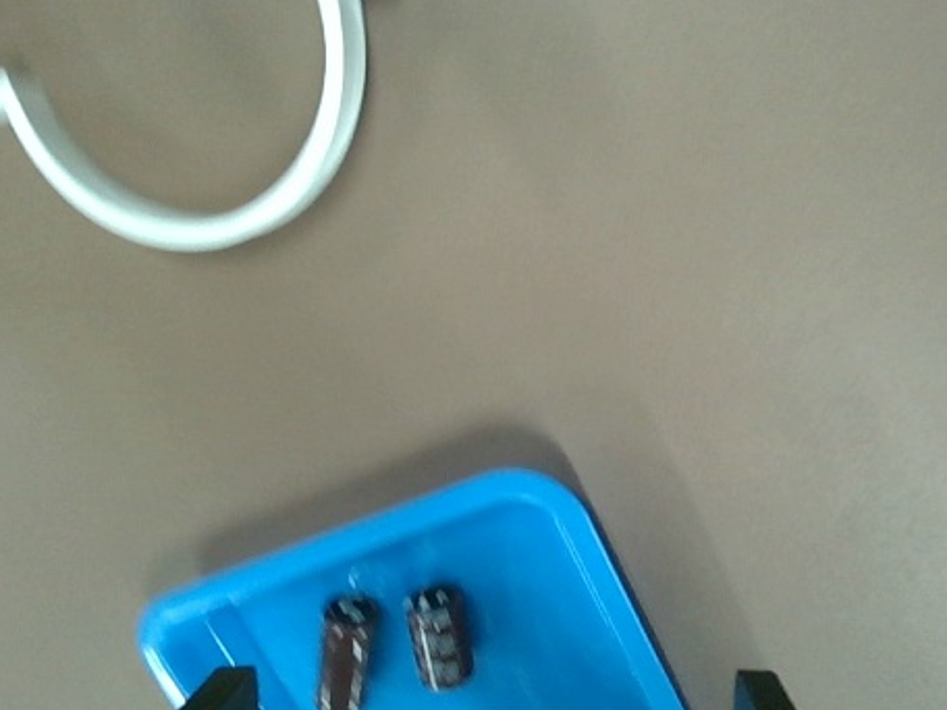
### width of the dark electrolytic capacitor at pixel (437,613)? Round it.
3 centimetres

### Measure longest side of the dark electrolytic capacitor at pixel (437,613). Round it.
5 centimetres

